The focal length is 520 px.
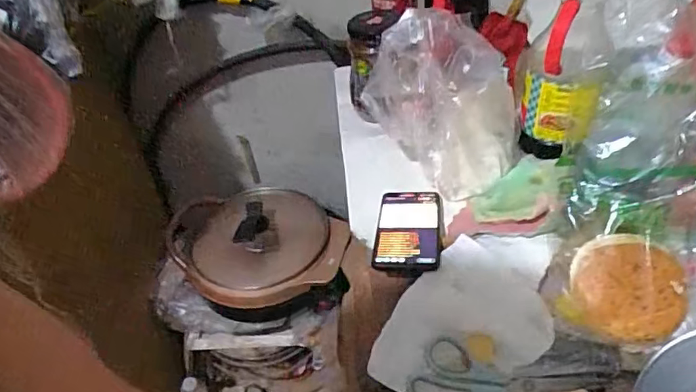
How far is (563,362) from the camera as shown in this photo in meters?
0.50

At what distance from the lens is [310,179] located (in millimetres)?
1300

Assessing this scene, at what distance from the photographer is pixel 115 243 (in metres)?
1.26

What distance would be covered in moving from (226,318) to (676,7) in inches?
37.63

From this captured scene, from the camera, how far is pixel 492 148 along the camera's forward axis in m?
0.65

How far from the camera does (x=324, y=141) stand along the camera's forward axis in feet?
4.07

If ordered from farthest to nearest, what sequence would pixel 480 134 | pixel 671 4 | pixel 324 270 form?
pixel 324 270 > pixel 480 134 > pixel 671 4

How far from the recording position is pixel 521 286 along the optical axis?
526 millimetres

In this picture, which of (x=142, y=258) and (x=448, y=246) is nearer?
(x=448, y=246)

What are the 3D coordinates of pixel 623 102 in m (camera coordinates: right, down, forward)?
(0.243, -0.083, 0.463)

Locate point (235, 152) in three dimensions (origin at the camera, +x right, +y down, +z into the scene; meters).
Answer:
(-0.282, -0.109, 1.311)

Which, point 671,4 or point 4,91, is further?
point 4,91

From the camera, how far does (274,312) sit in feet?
3.56

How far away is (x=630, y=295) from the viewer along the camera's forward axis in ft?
1.59

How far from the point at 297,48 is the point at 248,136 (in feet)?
0.98

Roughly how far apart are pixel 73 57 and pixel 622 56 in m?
0.73

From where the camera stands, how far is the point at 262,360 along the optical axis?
121.7cm

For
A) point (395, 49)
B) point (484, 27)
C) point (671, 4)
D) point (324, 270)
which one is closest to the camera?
point (671, 4)

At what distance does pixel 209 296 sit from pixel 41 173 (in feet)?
1.40

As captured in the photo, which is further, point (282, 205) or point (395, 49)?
point (282, 205)

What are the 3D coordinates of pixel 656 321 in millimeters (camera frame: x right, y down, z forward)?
(281, 114, 476)

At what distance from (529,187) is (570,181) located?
0.353 ft

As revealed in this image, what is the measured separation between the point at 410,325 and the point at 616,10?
33.3 cm
